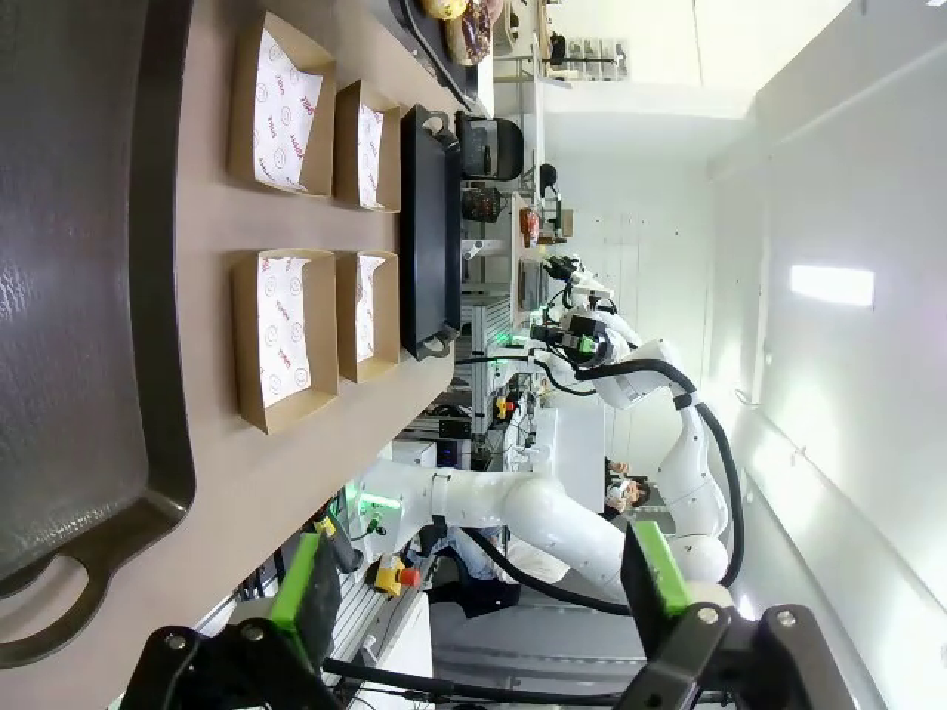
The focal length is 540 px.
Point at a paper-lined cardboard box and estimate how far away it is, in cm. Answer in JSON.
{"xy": [293, 407], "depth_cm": 46.2}
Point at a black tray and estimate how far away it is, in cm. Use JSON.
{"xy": [96, 465], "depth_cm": 25.5}
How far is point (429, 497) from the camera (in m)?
0.983
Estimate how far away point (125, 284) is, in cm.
27.5
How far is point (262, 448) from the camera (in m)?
0.442
